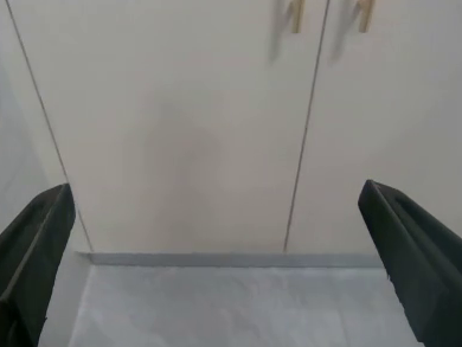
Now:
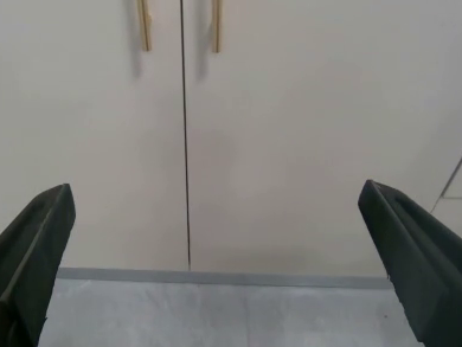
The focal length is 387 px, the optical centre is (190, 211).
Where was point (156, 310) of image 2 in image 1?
[243, 292]
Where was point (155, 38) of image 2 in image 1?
[305, 19]
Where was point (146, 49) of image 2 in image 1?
[294, 31]
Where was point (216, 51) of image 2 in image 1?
[363, 31]
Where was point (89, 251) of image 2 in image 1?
[187, 235]
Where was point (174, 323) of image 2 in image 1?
[263, 304]
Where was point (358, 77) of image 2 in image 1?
out of view
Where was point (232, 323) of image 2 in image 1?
[320, 301]
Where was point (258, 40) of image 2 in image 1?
[398, 19]
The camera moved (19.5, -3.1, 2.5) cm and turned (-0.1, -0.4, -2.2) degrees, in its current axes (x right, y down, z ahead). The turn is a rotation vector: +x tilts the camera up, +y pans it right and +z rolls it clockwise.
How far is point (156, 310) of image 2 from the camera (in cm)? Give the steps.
In image 1: (243, 292)
Lens distortion: small
Corrected for the turn = (243, 292) rotated by (0.1, 0.4, 2.2) degrees = (243, 293)
Parallax in x = 243 - 156 = 87 px
Pixels from centre = 243 - 190 = 53 px
Depth = (focal length · move right - pixels from centre · move ahead) / parallax = (387 · 19.5 - 53 · 2.5) / 87 = (7546.5 - 132.5) / 87 = 7414 / 87 = 85.2 cm
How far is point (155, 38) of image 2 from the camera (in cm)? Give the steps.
In image 1: (305, 19)
Lens distortion: small
Corrected for the turn = (305, 19) rotated by (0.1, 0.4, 2.2) degrees = (315, 22)
Parallax in x = 315 - 155 = 160 px
Pixels from centre = 315 - 190 = 125 px
Depth = (focal length · move right - pixels from centre · move ahead) / parallax = (387 · 19.5 - 125 · 2.5) / 160 = (7546.5 - 312.5) / 160 = 7234 / 160 = 45.2 cm
